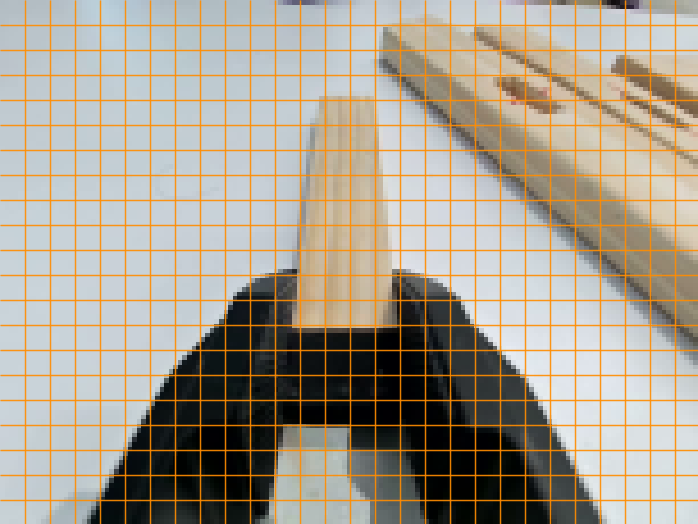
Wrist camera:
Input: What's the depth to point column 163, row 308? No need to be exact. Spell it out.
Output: eleven centimetres
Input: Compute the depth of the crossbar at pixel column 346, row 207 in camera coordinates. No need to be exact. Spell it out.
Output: twelve centimetres
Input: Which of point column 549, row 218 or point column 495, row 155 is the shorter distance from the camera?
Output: point column 549, row 218
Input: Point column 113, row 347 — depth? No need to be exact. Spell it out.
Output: ten centimetres
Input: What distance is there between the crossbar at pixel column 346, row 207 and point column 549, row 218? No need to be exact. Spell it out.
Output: nine centimetres
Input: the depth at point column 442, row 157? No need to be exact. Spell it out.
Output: seventeen centimetres
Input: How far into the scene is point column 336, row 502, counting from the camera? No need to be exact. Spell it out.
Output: seven centimetres
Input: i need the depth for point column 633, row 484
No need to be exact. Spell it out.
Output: eight centimetres
